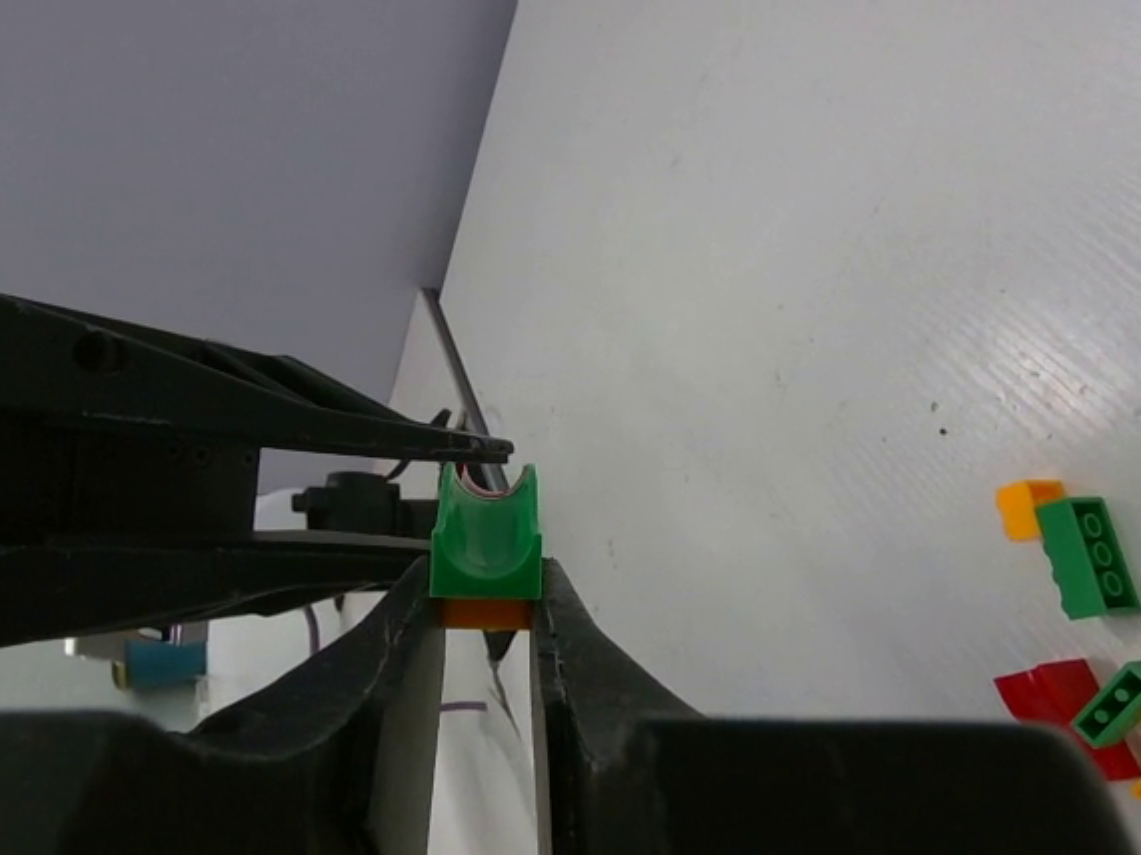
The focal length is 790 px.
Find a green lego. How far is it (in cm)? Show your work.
Location: (1090, 570)
Opposite edges: (1067, 499), (1103, 613)
Apparent span = sqrt((1103 - 1067)^2 + (613 - 499)^2) = 120 px
Physical span ≈ 3.1 cm
Distance = focal length * physical span / apparent span = 790 * 3.1 / 120 = 20.4 cm
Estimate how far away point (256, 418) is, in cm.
15.2
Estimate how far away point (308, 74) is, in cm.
63.8
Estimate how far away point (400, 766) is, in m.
0.074
